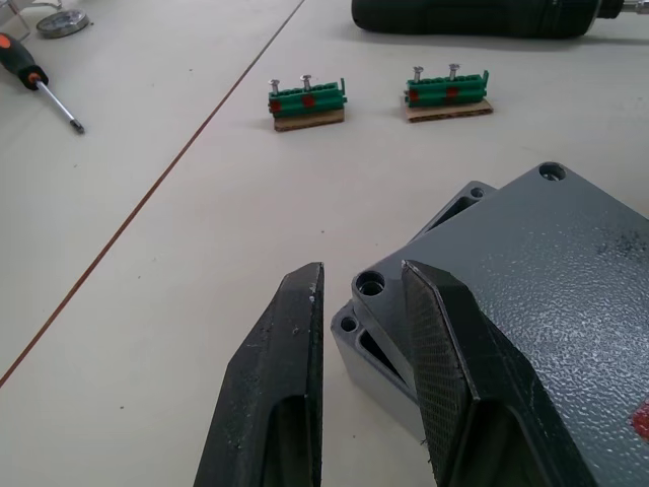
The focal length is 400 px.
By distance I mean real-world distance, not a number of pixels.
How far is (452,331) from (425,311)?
0.046 feet

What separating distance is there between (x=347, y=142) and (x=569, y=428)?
0.612 feet

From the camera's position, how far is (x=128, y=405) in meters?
0.154

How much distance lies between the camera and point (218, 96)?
284 mm

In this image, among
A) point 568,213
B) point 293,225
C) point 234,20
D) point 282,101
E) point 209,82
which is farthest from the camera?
point 234,20

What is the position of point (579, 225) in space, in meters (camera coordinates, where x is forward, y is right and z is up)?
(0.116, 0.074, 0.005)

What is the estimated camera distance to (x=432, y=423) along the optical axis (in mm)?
75

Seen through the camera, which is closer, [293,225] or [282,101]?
[293,225]

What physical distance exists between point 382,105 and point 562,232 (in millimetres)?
169

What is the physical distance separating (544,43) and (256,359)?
0.324 m

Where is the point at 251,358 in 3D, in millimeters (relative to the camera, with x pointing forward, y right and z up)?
(66, -12, -19)

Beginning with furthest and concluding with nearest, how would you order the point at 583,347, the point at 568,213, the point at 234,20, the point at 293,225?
the point at 234,20 → the point at 293,225 → the point at 568,213 → the point at 583,347

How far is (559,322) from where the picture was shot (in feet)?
0.322

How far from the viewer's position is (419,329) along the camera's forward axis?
8.8 cm

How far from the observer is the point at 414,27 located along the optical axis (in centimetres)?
30.4

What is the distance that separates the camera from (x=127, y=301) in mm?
184

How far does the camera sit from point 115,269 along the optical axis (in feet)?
0.645

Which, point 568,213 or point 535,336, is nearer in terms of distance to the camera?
point 535,336

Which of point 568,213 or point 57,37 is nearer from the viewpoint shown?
point 568,213

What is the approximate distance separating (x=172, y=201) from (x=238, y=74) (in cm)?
13.1

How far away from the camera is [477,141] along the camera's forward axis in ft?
0.747

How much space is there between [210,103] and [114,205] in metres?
0.100

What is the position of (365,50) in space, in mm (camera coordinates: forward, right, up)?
(304, 30, 146)
